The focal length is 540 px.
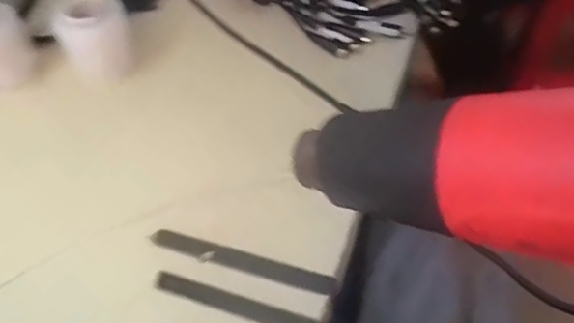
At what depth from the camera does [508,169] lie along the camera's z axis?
0.213m

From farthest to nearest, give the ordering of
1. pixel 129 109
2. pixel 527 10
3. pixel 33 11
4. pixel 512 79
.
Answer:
pixel 512 79
pixel 527 10
pixel 33 11
pixel 129 109

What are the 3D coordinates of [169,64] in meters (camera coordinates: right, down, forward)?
(-0.132, -0.109, 0.602)

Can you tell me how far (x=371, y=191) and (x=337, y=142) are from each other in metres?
0.032

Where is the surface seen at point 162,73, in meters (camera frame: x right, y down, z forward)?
(-0.140, -0.099, 0.604)

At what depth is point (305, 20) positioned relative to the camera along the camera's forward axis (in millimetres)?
545

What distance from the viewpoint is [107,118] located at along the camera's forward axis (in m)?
0.594

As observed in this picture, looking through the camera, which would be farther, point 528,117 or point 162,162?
point 162,162

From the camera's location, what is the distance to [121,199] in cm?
61.0

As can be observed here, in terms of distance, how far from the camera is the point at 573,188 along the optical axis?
20.0 centimetres

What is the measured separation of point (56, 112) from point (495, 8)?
1.139 meters

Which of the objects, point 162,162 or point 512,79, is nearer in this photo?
point 162,162

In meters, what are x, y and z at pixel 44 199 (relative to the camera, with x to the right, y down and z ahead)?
(-0.255, 0.040, 0.566)

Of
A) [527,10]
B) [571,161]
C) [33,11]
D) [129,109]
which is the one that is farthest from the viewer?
[527,10]

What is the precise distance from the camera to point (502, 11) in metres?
1.346

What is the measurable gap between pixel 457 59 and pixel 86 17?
1253mm

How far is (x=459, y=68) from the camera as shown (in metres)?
1.556

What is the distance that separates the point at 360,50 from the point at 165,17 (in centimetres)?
21.8

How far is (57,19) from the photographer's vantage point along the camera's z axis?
1.565 feet

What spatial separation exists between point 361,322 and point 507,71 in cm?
86.6

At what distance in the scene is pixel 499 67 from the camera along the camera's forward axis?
1510 mm

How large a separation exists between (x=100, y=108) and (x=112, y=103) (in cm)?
1.3

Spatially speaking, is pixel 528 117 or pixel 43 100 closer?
pixel 528 117
